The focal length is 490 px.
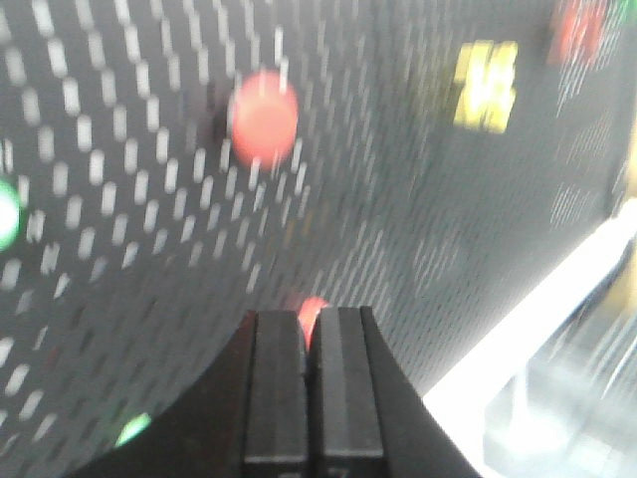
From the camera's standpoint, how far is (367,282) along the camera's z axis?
15.11 inches

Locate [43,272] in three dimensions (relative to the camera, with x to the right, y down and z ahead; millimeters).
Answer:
(-116, 24, 219)

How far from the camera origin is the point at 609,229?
718 millimetres

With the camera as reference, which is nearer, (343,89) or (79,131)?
(79,131)

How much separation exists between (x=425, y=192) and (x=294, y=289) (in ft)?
0.475

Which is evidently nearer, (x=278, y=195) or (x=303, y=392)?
(x=303, y=392)

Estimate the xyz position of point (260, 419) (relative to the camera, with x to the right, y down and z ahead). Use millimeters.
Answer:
(-7, 31, 76)

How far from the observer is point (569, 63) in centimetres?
51.4

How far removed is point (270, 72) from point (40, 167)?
0.128 metres

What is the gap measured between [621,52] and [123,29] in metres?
0.624

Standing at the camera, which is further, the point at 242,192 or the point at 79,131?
the point at 242,192

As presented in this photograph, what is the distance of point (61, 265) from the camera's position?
0.223 m

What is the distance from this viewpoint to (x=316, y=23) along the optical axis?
0.286 metres

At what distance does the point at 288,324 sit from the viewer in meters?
0.103

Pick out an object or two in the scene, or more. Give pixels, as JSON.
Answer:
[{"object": "small red-tipped switch", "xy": [311, 310]}]

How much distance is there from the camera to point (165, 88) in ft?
0.777

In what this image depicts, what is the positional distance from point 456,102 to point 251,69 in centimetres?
19.8

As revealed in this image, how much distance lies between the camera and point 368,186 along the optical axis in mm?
354
